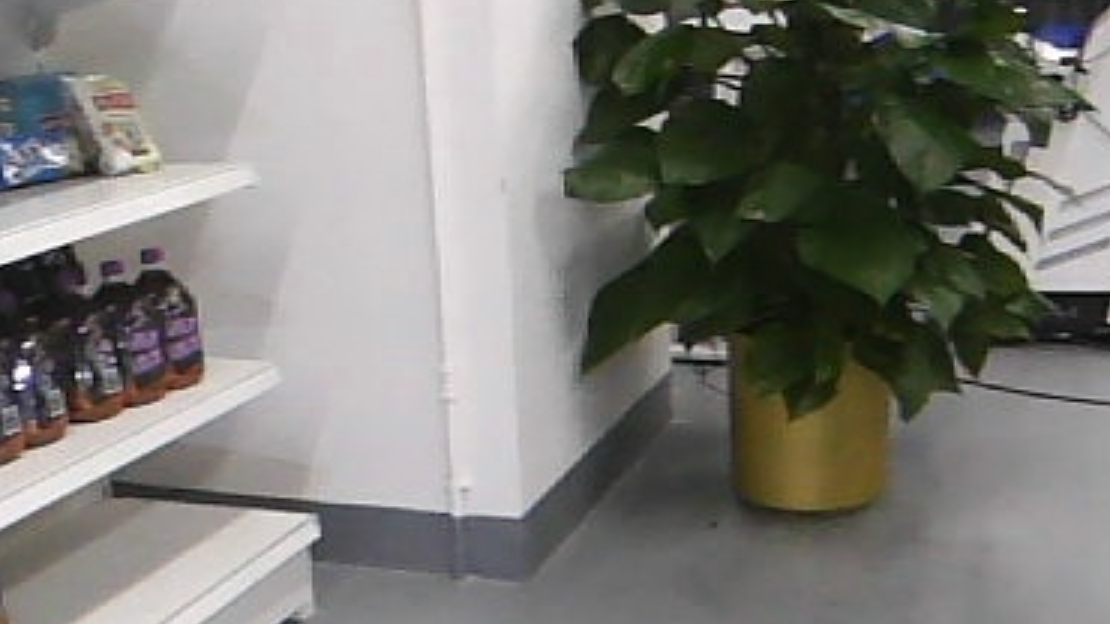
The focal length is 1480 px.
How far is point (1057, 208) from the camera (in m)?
3.595
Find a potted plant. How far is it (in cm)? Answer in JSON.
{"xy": [802, 61], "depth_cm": 236.1}
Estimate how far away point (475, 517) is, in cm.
247.7
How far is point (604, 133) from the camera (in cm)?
247.9
